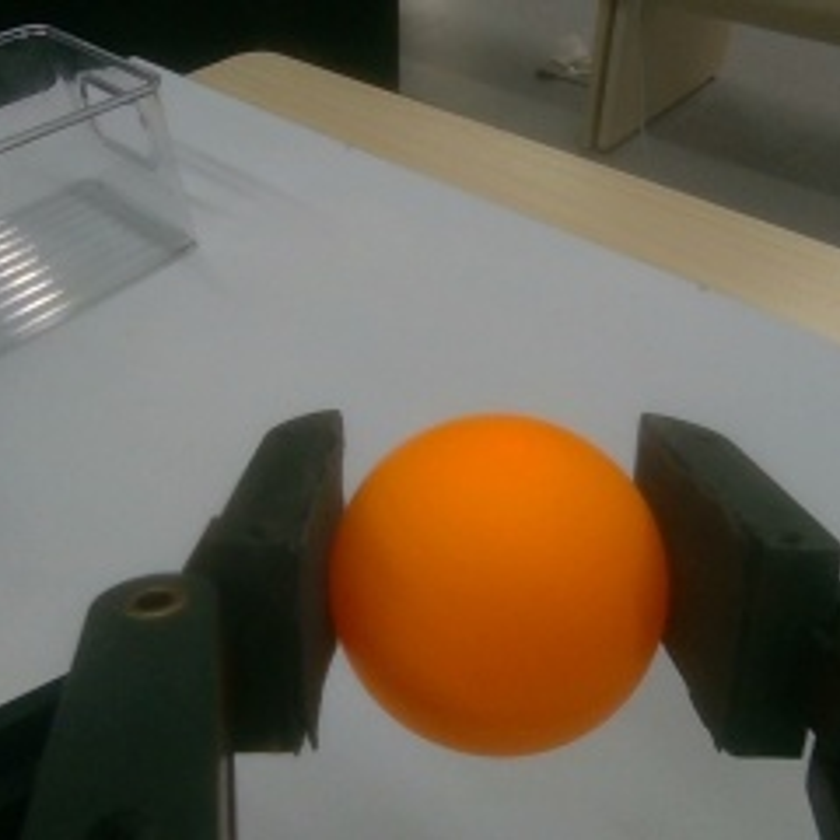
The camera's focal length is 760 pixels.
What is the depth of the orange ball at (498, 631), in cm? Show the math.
Actual size ≈ 3.5 cm
Endpoints: (498, 418), (498, 754)
Apparent size = 754 - 418 = 336 px
Distance from the camera = focal length · actual size / apparent size = 760 · 3.5 / 336 = 7.9 cm
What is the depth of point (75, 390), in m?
0.28
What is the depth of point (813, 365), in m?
0.27
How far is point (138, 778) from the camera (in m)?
0.05
